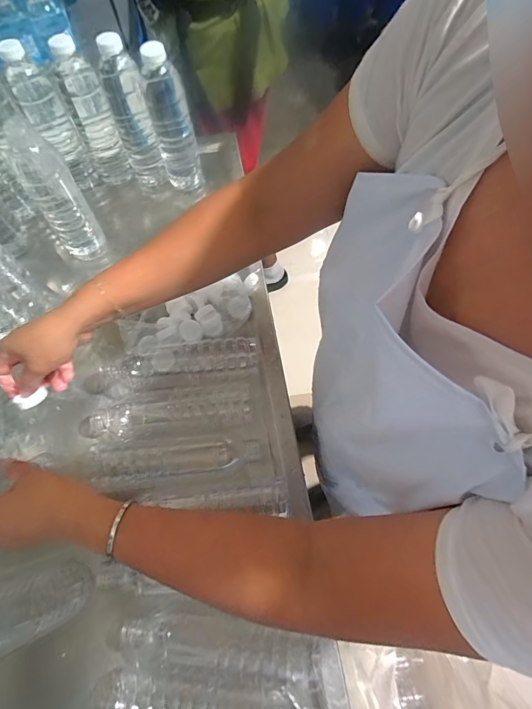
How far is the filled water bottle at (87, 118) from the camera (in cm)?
56.8
